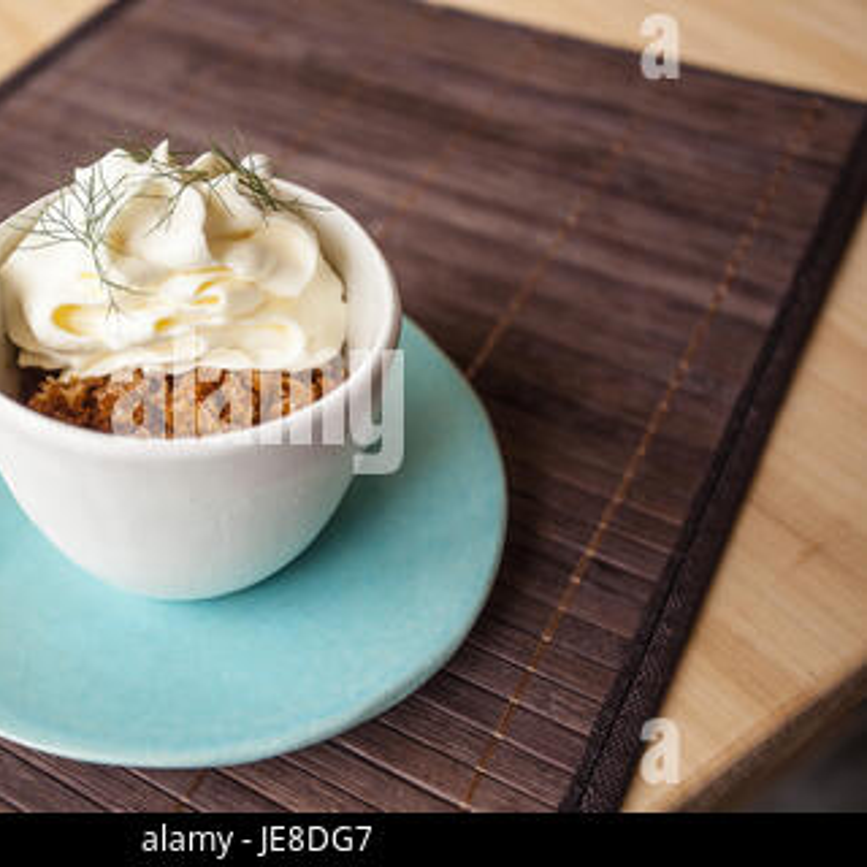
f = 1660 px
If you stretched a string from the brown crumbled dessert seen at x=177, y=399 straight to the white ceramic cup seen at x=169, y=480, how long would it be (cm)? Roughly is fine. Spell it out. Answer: three centimetres
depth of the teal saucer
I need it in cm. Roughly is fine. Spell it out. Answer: thirty-eight centimetres
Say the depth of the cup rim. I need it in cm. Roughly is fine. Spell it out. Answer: thirty-four centimetres
